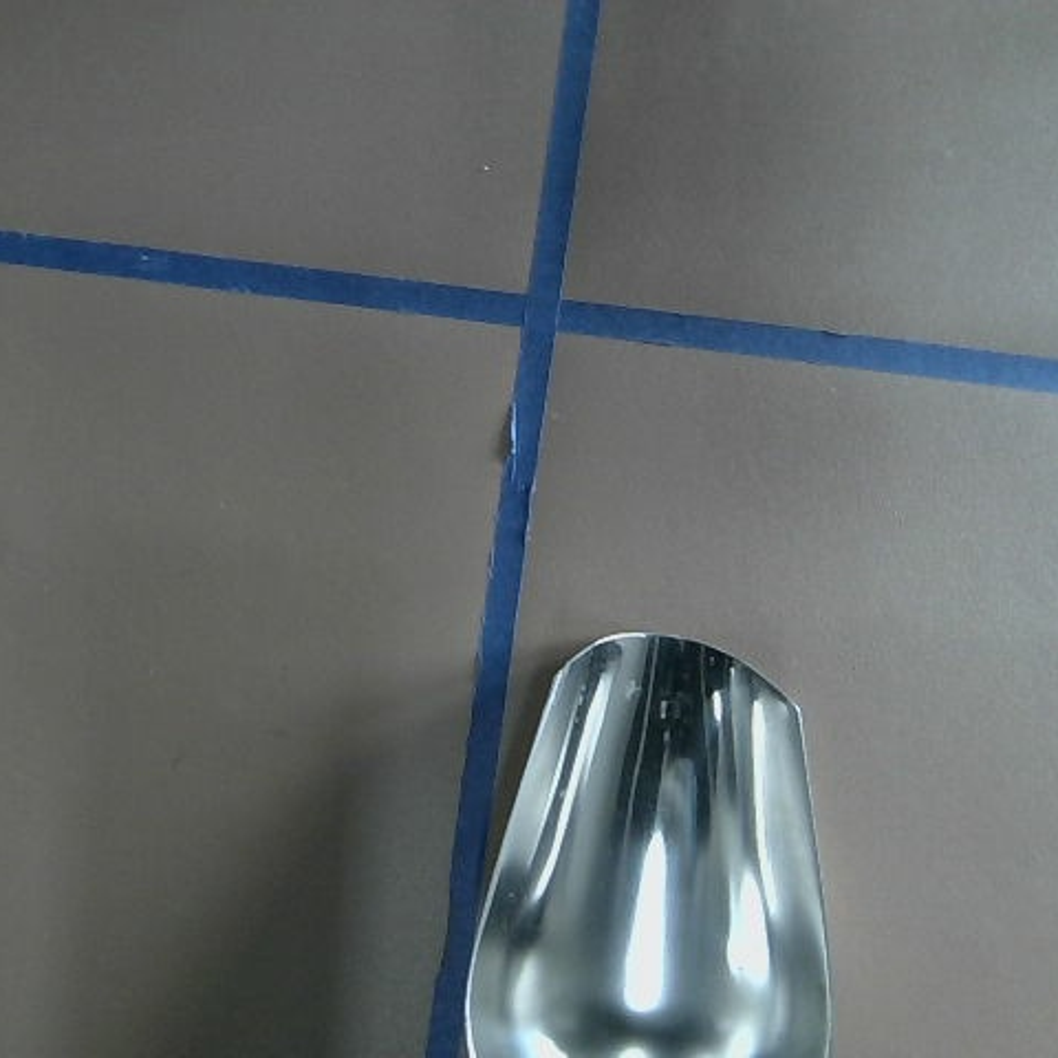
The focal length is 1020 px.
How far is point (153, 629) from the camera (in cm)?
31.4
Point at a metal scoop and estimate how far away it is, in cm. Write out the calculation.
Position in the image: (653, 926)
Endpoints: (503, 845), (814, 845)
Size in pixels = 814 - 503 = 311 px
True size: about 9.1 cm
Distance = focal length * true size / size in pixels = 1020 * 9.1 / 311 = 29.8 cm
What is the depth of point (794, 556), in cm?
30.8
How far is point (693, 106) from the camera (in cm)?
30.8
